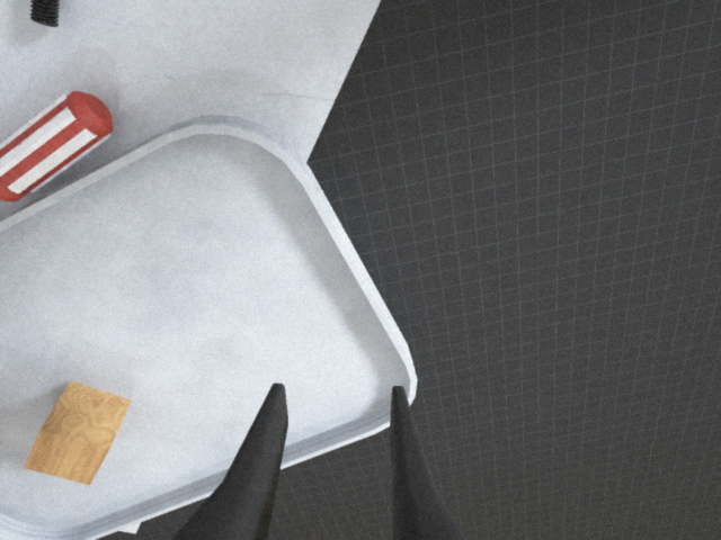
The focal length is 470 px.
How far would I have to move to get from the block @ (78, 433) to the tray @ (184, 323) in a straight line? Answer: About 7.0 centimetres
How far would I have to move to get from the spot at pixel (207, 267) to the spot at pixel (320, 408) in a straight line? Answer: About 10.6 centimetres
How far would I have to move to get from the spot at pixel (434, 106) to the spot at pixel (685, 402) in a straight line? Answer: About 24.8 centimetres
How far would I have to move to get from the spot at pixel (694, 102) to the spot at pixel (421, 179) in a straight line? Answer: About 11.5 centimetres
